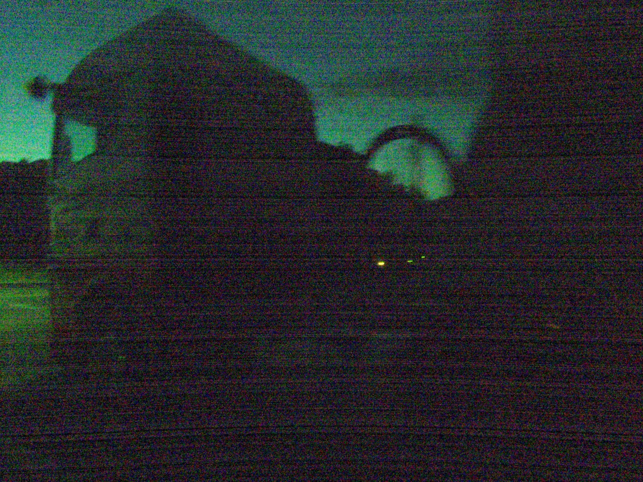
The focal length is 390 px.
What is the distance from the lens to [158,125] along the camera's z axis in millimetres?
3410

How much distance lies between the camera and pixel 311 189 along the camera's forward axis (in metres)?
4.09

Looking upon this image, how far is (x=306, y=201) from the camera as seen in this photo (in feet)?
13.3

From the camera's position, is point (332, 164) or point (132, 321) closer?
point (132, 321)

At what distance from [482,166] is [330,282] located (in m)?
2.23

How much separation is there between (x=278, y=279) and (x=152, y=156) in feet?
4.80

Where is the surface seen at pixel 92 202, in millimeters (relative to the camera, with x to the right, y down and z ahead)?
(-2211, -359, 3905)

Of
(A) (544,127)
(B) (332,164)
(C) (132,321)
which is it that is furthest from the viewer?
(B) (332,164)

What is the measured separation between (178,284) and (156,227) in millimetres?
552

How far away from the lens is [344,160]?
4719 mm

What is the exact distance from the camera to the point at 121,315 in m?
3.65

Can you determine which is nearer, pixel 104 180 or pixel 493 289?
pixel 493 289

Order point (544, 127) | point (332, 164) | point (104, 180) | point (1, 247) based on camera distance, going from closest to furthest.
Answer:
1. point (544, 127)
2. point (104, 180)
3. point (332, 164)
4. point (1, 247)

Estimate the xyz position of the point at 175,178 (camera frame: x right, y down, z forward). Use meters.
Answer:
(-1.16, -0.48, 3.20)

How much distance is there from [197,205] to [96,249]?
1.50m

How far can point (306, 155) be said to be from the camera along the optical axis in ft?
13.4

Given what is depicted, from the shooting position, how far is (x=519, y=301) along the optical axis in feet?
7.95

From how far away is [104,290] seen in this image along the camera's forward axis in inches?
146

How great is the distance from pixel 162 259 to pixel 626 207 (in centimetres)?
321

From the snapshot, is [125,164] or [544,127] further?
[125,164]

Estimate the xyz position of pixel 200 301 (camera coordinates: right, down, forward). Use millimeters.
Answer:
(-895, 436, 2958)

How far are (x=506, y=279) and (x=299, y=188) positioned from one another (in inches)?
83.4

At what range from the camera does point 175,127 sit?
323 centimetres
